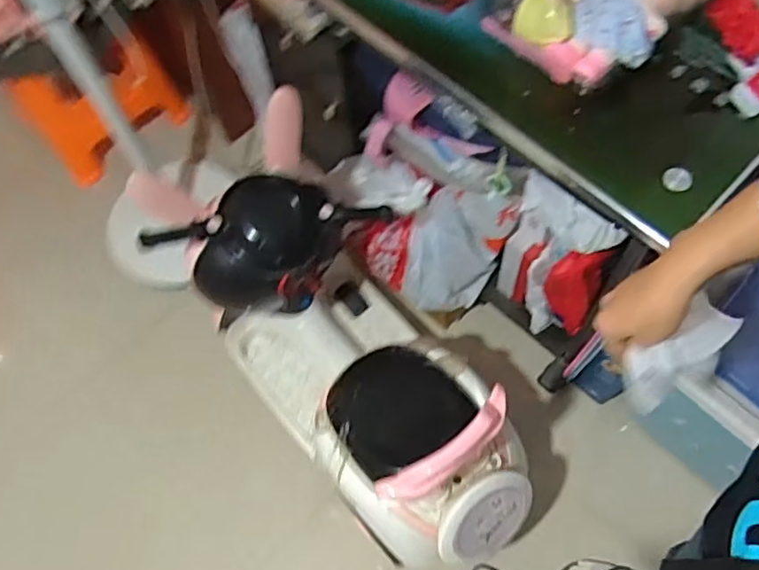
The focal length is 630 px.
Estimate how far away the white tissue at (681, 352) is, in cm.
63.0
